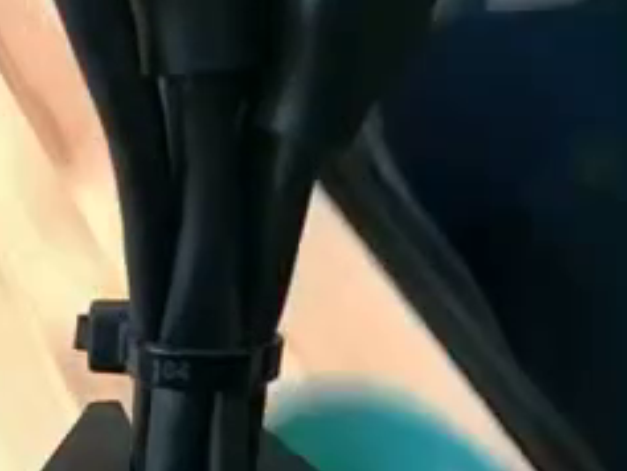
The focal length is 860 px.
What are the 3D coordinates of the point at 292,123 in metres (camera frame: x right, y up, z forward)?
(-0.002, 0.010, 0.077)

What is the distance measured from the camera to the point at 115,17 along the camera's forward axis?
0.073 metres

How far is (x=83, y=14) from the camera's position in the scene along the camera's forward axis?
0.239 ft

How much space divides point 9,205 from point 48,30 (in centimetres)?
10.4

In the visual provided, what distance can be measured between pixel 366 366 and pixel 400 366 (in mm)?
13

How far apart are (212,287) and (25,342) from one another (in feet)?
0.847

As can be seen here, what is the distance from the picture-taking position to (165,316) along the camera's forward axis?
3.07 inches

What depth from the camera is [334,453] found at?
12.32 inches

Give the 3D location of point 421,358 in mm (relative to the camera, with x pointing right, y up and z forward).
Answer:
(40, -47, 342)

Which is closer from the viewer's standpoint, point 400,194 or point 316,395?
point 316,395

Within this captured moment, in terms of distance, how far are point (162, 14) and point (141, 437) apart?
38 millimetres

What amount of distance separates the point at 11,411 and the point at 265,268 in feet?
0.814

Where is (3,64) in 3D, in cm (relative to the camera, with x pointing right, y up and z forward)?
(-14.4, 8.1, 38.7)

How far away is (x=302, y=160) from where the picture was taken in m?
0.079

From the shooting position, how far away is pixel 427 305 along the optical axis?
1.167ft

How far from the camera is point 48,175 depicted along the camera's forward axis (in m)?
0.357

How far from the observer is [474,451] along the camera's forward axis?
12.77 inches

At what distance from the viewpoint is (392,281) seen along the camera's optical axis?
0.360 metres

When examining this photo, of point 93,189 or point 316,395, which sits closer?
point 316,395

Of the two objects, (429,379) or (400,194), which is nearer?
(429,379)

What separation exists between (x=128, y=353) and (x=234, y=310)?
1.1 centimetres
